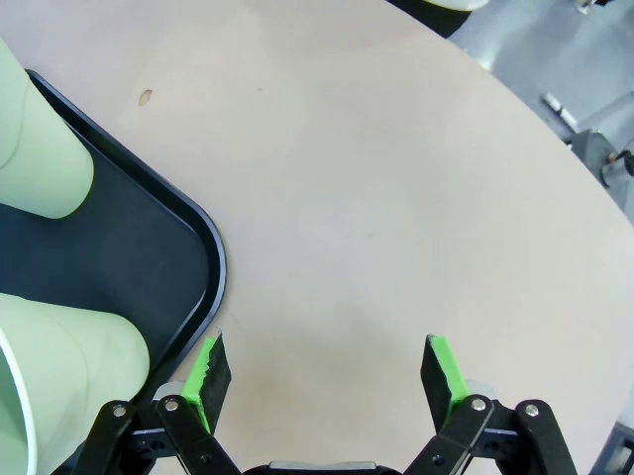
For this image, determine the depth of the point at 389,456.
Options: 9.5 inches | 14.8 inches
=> 9.5 inches
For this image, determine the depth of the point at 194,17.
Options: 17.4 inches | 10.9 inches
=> 10.9 inches
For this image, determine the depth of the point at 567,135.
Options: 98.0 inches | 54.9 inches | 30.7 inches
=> 54.9 inches
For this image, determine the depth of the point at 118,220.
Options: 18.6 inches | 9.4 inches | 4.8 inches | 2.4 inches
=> 9.4 inches
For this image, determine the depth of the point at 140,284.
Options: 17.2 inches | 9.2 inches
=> 9.2 inches
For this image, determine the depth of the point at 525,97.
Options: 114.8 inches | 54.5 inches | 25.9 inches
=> 54.5 inches
